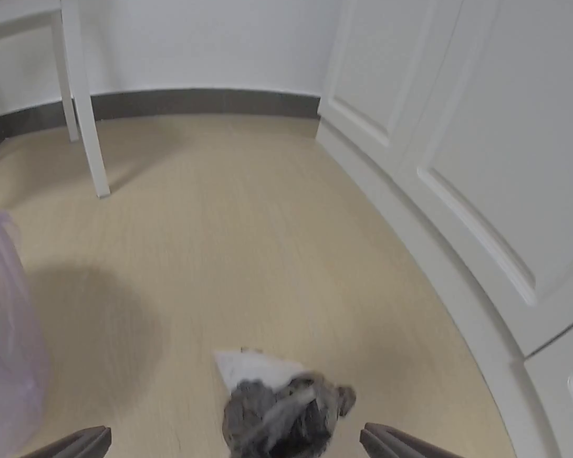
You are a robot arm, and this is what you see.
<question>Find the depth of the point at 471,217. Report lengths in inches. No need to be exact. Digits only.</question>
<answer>16</answer>
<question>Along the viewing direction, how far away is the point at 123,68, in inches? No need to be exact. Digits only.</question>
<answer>29</answer>
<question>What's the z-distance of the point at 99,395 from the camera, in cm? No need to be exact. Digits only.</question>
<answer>21</answer>
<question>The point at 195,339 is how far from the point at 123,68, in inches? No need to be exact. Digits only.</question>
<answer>35</answer>
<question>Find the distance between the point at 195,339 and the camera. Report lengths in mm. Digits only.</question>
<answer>293</answer>
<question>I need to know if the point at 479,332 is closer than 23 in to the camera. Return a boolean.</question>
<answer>True</answer>
